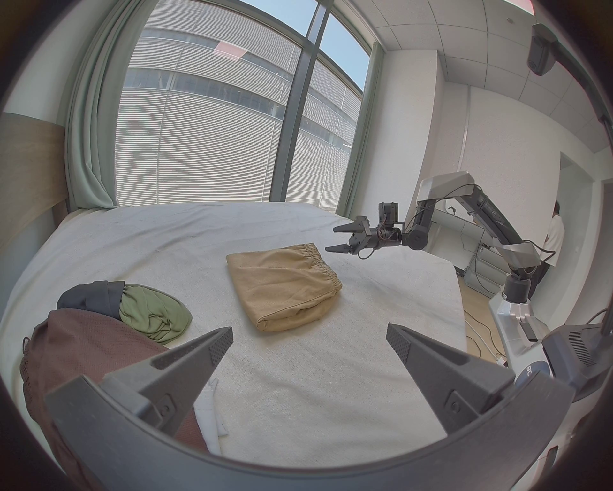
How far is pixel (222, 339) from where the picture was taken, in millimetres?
80 mm
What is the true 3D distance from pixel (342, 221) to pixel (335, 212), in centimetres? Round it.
94 cm
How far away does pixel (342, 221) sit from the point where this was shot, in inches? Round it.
50 in
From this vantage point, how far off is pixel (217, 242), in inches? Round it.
21 in
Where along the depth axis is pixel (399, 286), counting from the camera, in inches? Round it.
20 in
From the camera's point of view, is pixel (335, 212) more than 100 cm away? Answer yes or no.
Yes
